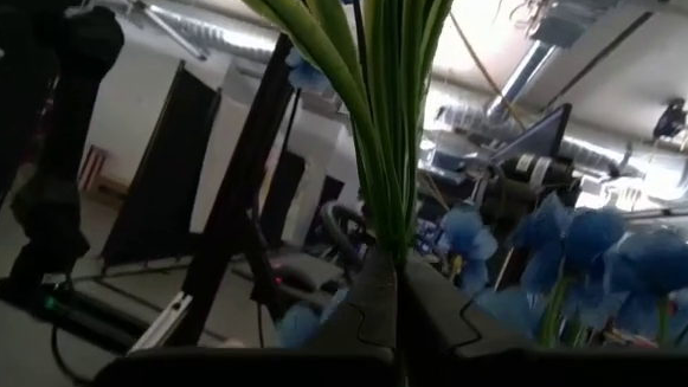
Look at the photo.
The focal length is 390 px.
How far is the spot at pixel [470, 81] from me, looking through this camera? Roughly 411.0 cm from the viewpoint.
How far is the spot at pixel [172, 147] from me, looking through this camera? Roughly 322.8 cm from the viewpoint.
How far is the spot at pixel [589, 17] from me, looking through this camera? Roughly 255.6 cm from the viewpoint.
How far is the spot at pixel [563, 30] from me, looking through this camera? Roughly 272.4 cm from the viewpoint.
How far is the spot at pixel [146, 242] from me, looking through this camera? Roughly 330.2 cm from the viewpoint.
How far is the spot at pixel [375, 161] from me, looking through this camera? Roughly 10.8 cm from the viewpoint.
